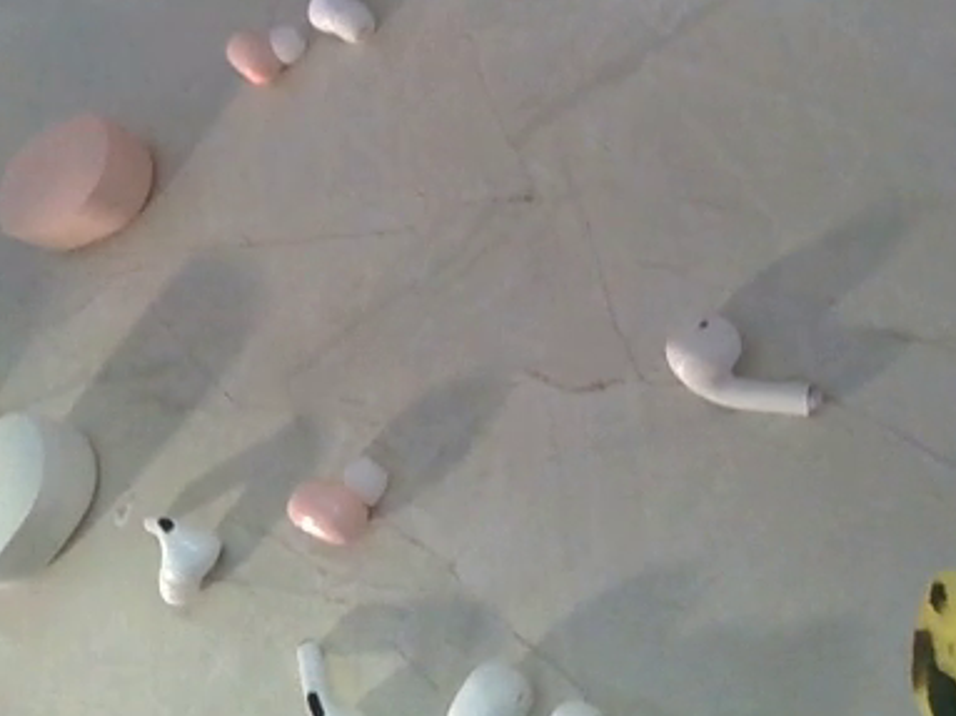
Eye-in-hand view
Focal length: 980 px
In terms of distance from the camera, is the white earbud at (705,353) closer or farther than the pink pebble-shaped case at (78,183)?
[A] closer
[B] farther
[A] closer
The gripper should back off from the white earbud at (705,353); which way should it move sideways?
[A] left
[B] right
[A] left
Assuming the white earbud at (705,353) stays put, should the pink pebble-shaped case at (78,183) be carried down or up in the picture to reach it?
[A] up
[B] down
[B] down
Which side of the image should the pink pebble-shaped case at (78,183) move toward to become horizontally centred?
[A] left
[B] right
[B] right
